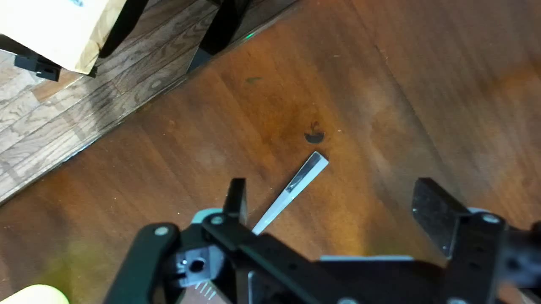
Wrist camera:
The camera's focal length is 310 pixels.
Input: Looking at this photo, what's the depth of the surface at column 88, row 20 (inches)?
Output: Roughly 11.1 in
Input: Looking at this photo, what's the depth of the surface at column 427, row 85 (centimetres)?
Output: Roughly 31.0 cm
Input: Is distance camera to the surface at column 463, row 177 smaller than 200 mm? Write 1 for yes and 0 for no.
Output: 0
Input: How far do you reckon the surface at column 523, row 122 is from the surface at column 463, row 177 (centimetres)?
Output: Roughly 8.2 cm
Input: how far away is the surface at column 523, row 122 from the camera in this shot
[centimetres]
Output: Roughly 32.0 cm
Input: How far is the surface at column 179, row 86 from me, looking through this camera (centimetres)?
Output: Roughly 29.9 cm
